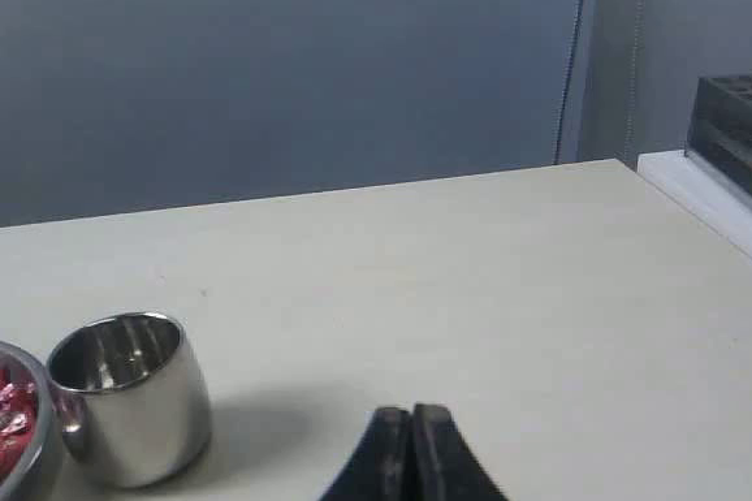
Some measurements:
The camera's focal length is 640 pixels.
The gap from the gripper tips to the small steel cup is around 23.6 centimeters.
